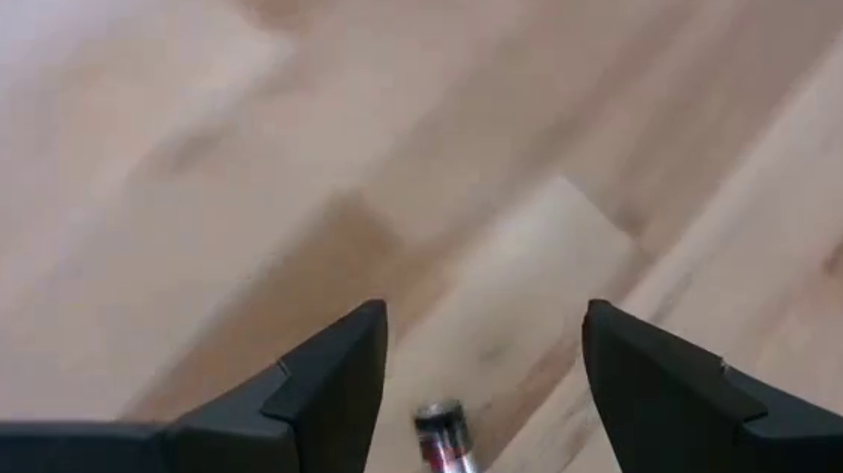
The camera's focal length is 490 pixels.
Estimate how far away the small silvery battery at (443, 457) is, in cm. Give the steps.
Physical size: about 1.4 cm
Opposite edges: (425, 462), (471, 451)
Size in the image = sqrt((471 - 425)^2 + (462 - 451)^2) = 47 px
Depth = focal length * physical size / size in the image = 490 * 1.4 / 47 = 14.6 cm
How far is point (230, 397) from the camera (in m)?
0.06
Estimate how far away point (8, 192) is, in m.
0.13
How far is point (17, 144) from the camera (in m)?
0.14
